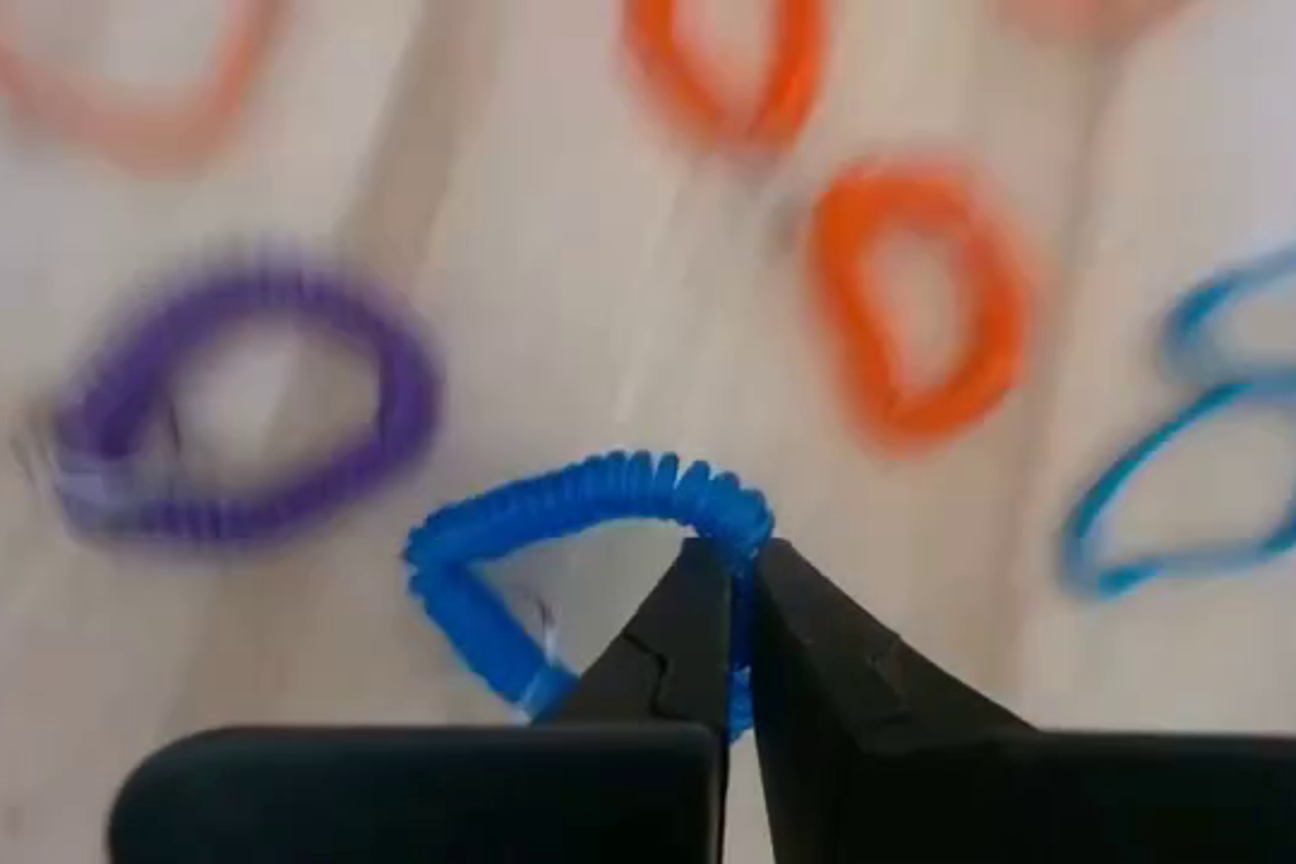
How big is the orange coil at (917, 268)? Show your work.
True size ~ 5.4 cm
Edges: (885, 167), (966, 423)
Size in the image = sqrt((966 - 885)**2 + (423 - 167)**2) = 269 px
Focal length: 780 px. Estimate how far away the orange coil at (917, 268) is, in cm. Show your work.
Distance from the camera = focal length * true size / size in the image = 780 * 5.4 / 269 = 15.7 cm
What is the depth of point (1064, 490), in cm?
15.7
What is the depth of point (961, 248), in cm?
15.8
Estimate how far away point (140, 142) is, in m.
0.13
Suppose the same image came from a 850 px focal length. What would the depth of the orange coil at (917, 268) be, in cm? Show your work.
Distance from the camera = focal length * true size / size in the image = 850 * 5.4 / 269 = 17.1 cm
